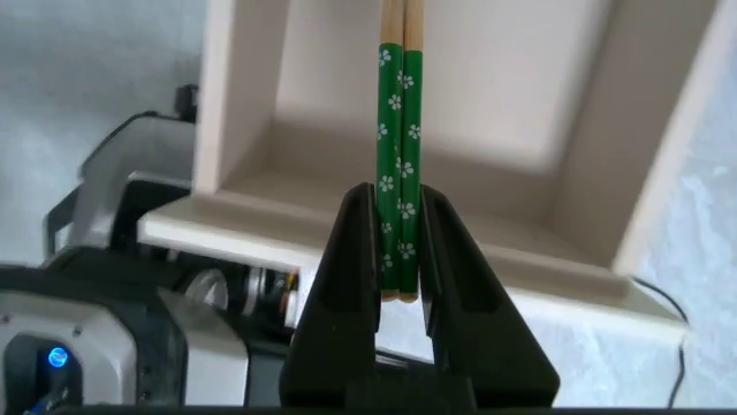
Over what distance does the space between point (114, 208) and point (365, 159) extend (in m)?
0.448

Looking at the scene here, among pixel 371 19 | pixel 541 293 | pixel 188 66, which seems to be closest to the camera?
pixel 541 293

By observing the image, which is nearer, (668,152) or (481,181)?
(668,152)

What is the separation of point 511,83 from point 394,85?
0.311 metres

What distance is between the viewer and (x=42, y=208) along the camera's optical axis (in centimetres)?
88.7

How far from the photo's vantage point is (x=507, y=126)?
41.3cm

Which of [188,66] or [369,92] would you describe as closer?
[369,92]

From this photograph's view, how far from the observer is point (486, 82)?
403 millimetres

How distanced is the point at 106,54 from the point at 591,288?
949 mm

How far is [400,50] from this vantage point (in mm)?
142

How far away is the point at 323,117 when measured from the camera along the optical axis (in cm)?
42.3

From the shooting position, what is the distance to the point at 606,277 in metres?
0.295

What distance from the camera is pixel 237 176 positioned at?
35.0 cm

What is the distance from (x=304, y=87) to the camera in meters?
0.415

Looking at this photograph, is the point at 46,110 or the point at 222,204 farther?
the point at 46,110

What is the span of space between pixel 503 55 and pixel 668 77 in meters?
0.153

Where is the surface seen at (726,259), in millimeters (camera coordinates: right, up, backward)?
(767, -114, -795)

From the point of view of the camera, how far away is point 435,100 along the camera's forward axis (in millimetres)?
410

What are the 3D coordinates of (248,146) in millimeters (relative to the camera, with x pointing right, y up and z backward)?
(-115, 58, -362)

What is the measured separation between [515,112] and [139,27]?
0.766 metres

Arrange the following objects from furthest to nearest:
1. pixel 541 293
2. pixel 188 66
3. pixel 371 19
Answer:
1. pixel 188 66
2. pixel 371 19
3. pixel 541 293

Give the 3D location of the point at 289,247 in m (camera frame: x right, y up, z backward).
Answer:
(-0.054, -0.029, -0.265)

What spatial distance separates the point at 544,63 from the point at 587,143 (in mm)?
96
